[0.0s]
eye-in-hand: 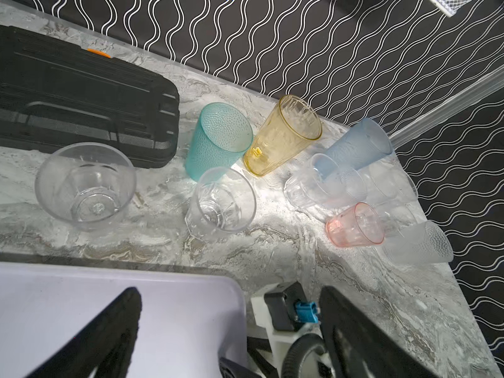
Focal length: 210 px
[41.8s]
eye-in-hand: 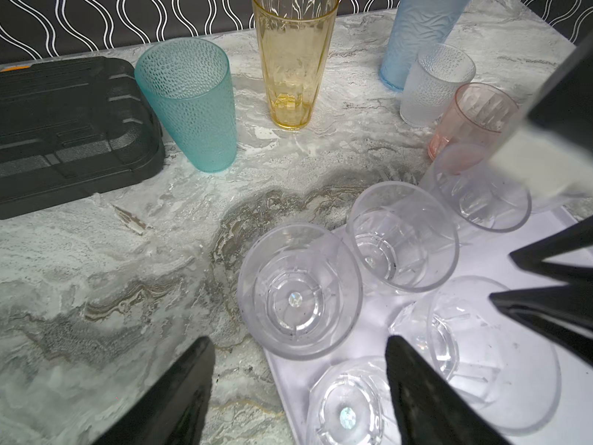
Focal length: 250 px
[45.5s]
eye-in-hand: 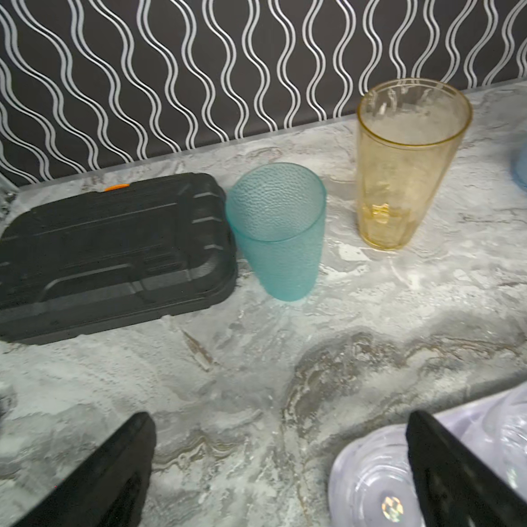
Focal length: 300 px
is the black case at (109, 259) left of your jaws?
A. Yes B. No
A.
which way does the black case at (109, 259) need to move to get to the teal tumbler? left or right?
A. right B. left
A.
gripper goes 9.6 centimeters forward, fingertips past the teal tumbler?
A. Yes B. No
B.
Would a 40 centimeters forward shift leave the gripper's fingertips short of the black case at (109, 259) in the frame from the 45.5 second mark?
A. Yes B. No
B.
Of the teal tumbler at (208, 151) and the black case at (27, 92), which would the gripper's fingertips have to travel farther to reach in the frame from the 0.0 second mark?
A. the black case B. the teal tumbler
A.
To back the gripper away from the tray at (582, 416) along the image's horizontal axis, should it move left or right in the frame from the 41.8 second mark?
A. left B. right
A.
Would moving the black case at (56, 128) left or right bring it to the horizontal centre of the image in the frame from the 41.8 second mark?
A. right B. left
A.
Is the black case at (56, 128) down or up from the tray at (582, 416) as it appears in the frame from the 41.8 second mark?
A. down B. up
B.
